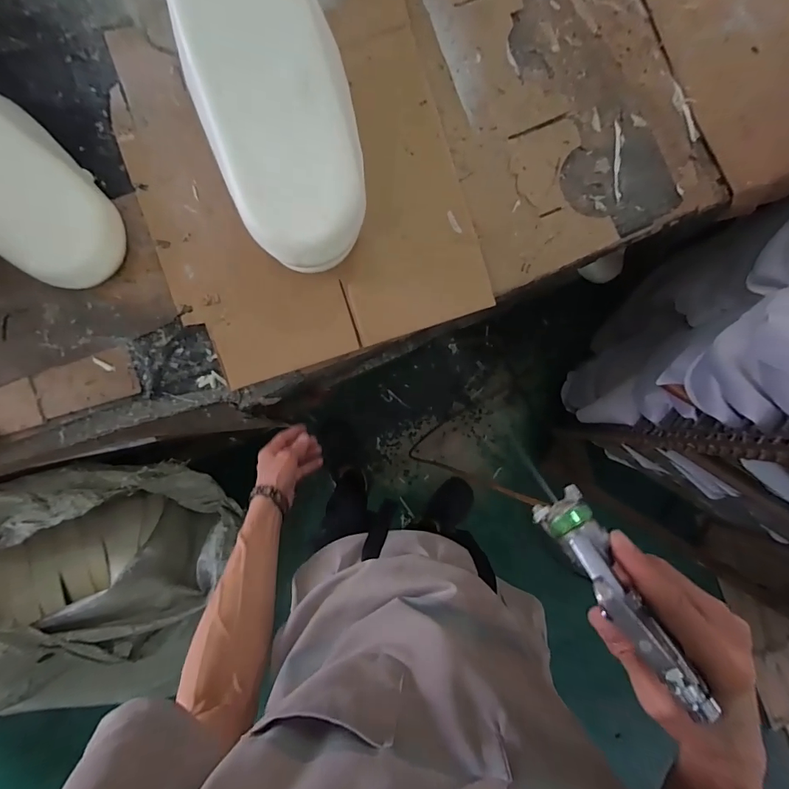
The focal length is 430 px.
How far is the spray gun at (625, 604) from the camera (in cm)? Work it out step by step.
Endpoints: (554, 501), (705, 723)
Real size: about 16.4 cm
Size in pixels = sqrt((705 - 554)^2 + (723 - 501)^2) = 268 px
Depth = focal length * real size / size in pixels = 430 * 16.4 / 268 = 26.3 cm
